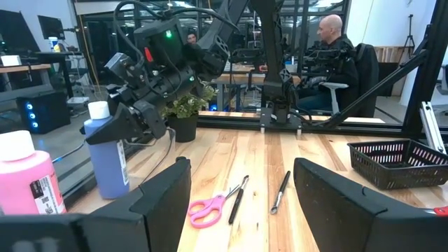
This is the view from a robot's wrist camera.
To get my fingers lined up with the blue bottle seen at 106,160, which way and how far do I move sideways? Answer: Best guess: 0.201 m to the left.
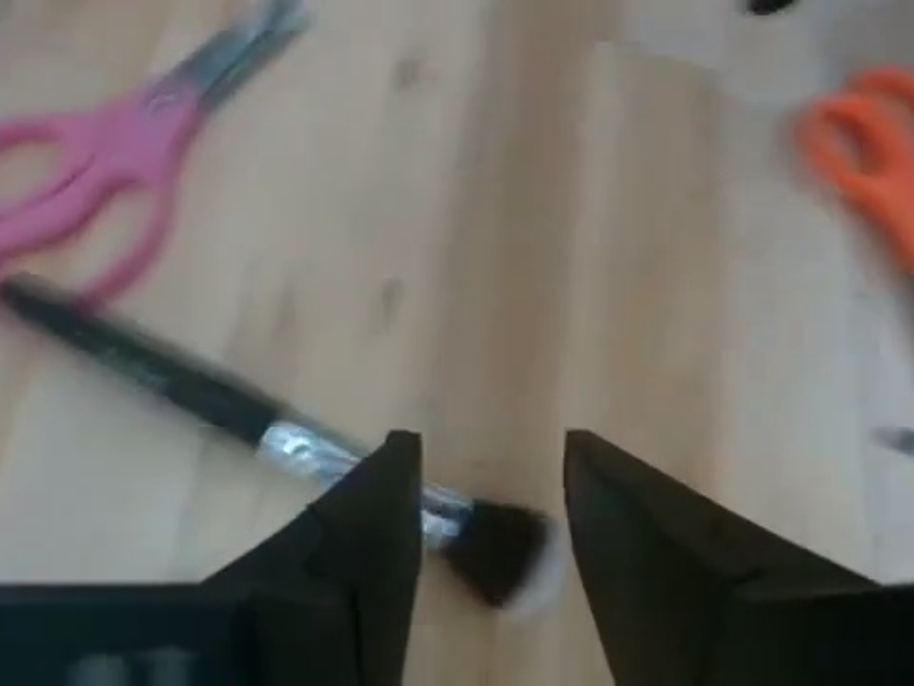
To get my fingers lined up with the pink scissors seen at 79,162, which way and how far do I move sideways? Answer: Best guess: 0.111 m to the left.
